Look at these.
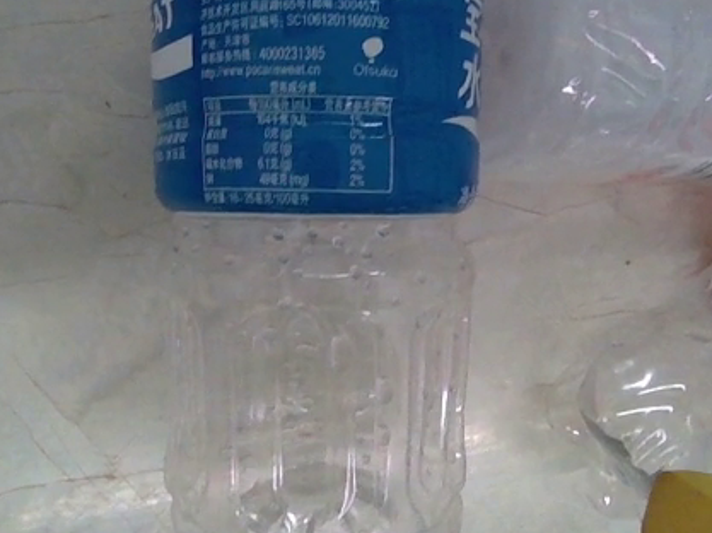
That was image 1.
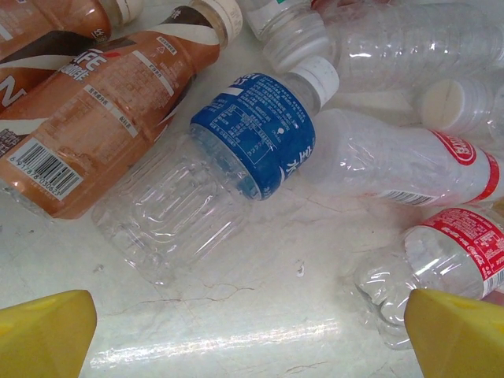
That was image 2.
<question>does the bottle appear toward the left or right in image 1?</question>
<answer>Right</answer>
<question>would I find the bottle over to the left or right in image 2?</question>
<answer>Left</answer>
